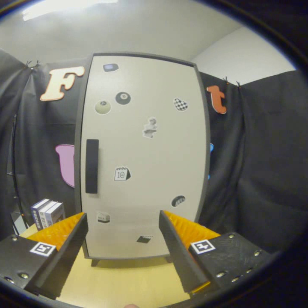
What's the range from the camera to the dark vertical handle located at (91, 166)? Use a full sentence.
The depth of the dark vertical handle located at (91, 166) is 11.7 inches.
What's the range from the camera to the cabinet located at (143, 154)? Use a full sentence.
The depth of the cabinet located at (143, 154) is 14.0 inches.
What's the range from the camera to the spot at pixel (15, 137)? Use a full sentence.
The depth of the spot at pixel (15, 137) is 22.2 inches.
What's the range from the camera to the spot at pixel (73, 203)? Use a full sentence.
The depth of the spot at pixel (73, 203) is 27.3 inches.
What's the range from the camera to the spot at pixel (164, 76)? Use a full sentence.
The depth of the spot at pixel (164, 76) is 14.8 inches.
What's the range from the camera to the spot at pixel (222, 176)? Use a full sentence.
The depth of the spot at pixel (222, 176) is 39.7 inches.
